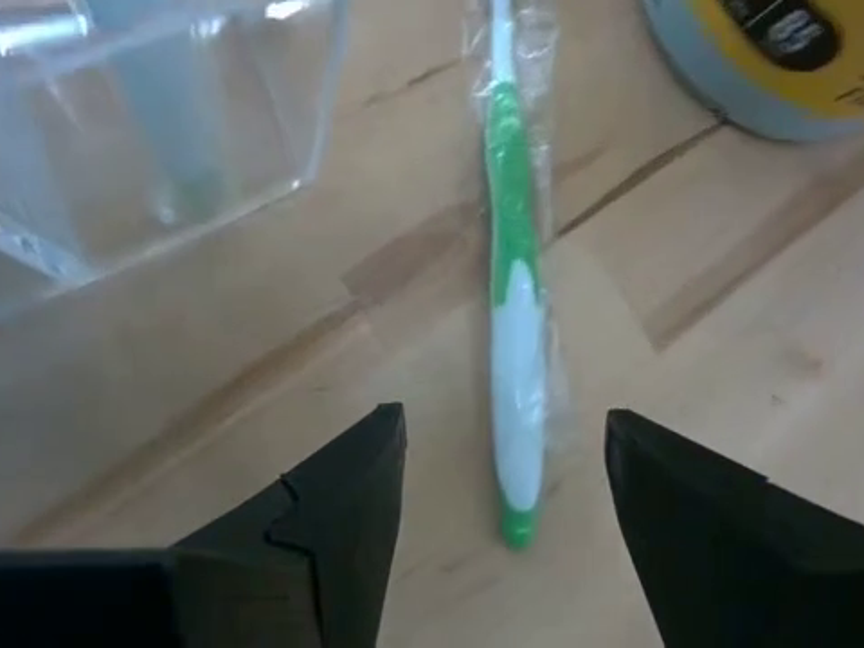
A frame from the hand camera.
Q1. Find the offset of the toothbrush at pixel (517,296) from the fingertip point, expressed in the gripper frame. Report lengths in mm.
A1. 6 right, 12 up and 47 forward

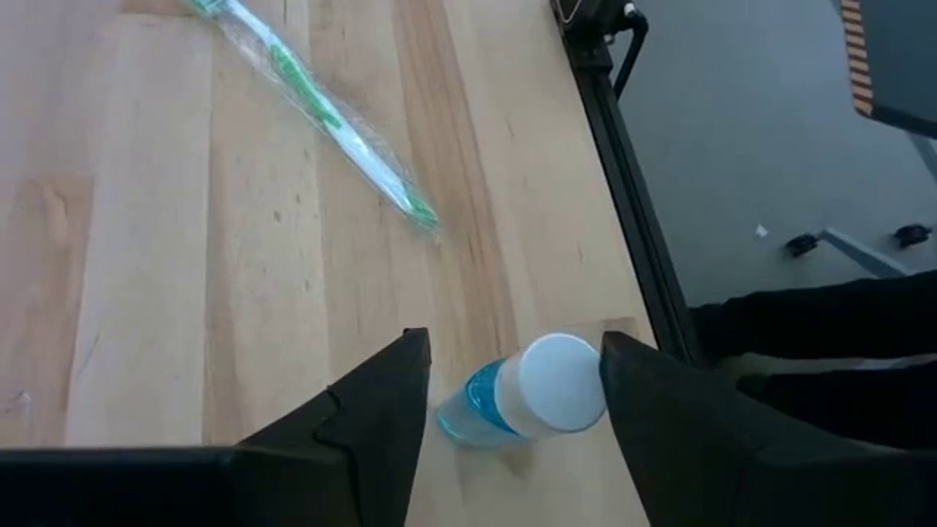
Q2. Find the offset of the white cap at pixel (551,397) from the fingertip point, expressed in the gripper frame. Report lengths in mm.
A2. 7 right, 8 down and 7 back

